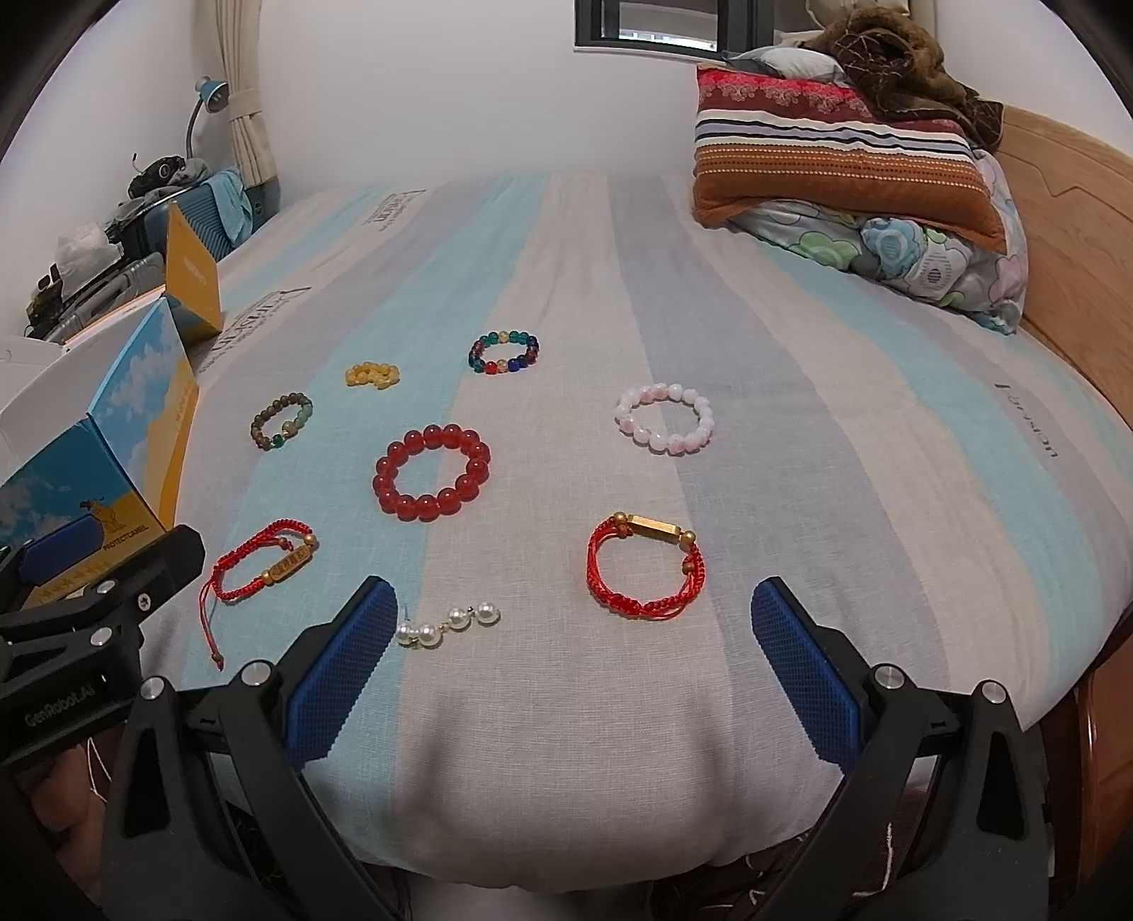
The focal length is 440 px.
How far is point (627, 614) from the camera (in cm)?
19.8
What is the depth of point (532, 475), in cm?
26.3
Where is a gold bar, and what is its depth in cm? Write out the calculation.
Position in the image: (643, 526)
Opposite edges: (628, 522), (680, 534)
Span in the image = √((680 - 628)² + (534 - 522)²) = 53 px
Actual span ≈ 2.8 cm
Depth = focal length × actual span / span in the image = 440 × 2.8 / 53 = 23.2 cm
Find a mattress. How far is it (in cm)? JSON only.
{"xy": [926, 475], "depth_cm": 26.5}
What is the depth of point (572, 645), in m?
0.19
